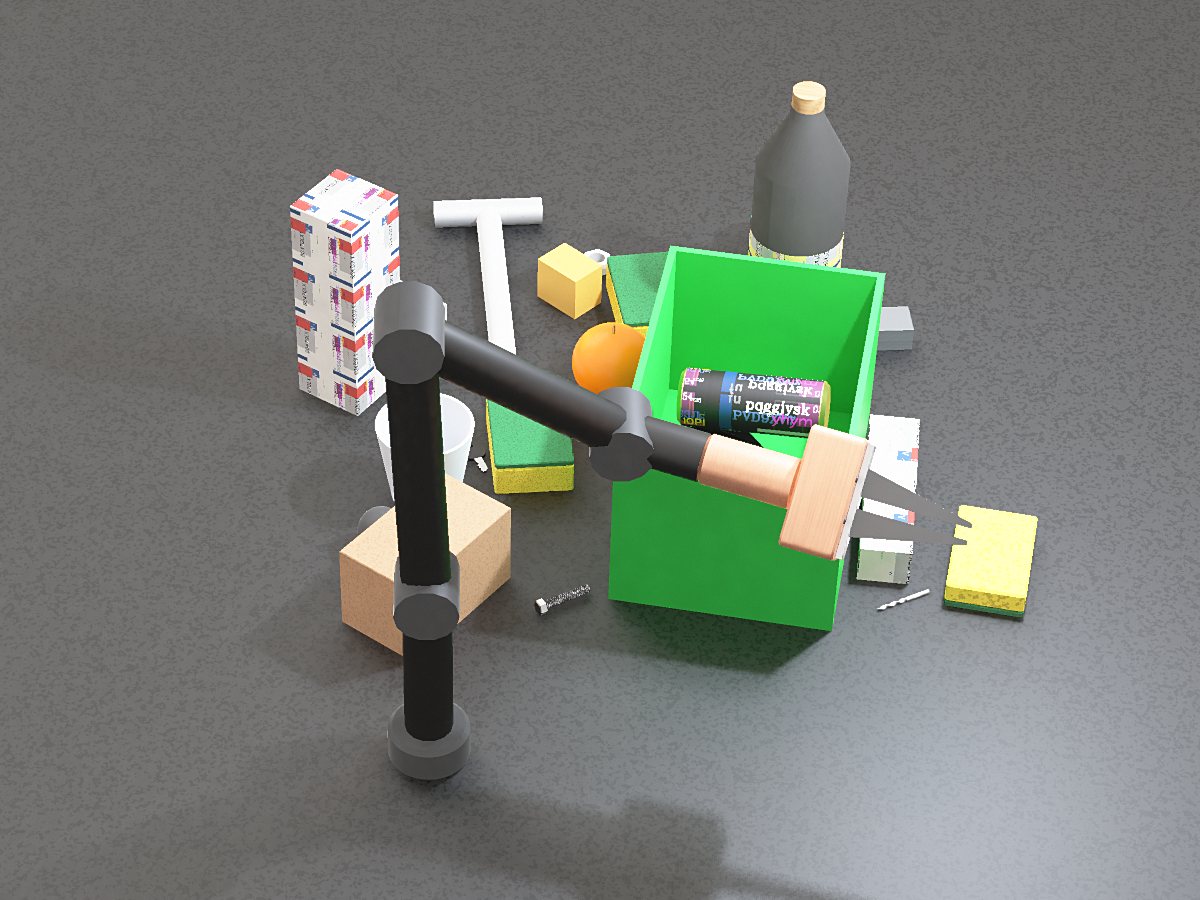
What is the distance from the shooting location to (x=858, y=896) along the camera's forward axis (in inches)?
95.14

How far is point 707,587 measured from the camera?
8.650 feet

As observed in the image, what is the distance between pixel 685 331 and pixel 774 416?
0.609 ft

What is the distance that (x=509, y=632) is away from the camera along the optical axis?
8.636 feet

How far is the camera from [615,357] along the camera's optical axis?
9.255ft

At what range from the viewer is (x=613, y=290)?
295.5cm

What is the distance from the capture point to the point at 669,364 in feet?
9.367

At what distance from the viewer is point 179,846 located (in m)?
2.438

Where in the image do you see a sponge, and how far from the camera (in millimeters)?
(991, 562), 2677 millimeters

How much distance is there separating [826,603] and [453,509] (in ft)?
1.103

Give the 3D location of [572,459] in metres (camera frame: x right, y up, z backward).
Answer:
(-0.025, -0.009, -2.750)

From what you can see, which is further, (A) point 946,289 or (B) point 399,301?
(A) point 946,289

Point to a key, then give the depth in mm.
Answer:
(478, 455), 2802 mm

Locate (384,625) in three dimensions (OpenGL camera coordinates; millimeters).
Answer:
(-187, -152, -2598)

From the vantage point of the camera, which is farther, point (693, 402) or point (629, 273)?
point (629, 273)

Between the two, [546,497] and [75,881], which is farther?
[546,497]

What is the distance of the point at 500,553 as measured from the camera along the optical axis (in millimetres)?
2648

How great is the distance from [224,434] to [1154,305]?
93.5 cm

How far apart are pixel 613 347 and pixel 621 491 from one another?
0.908 feet
